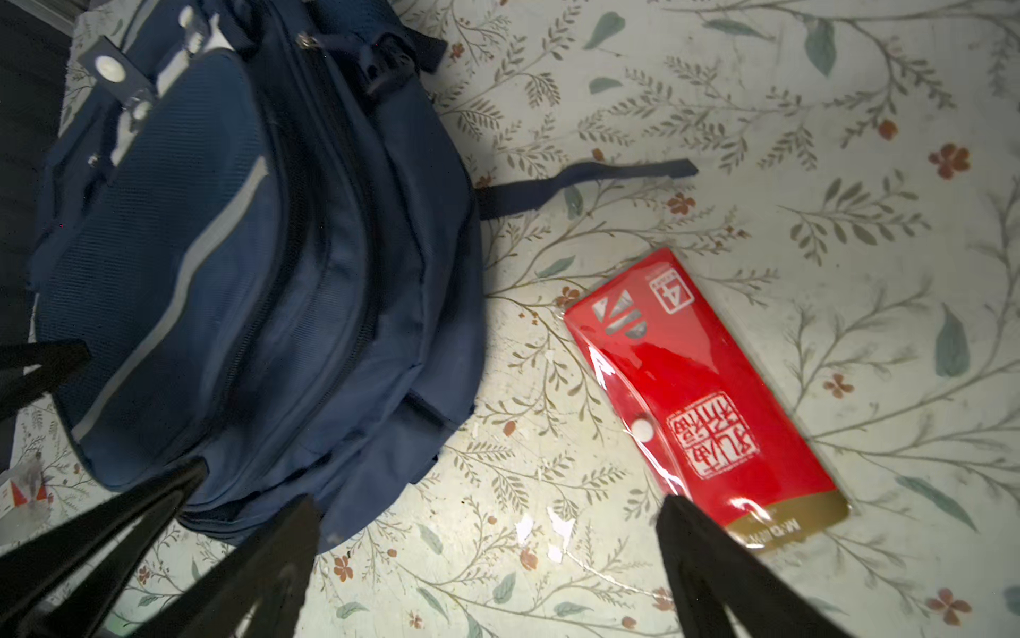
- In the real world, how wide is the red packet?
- roughly 0.078 m
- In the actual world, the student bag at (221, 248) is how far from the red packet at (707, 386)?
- roughly 0.268 m
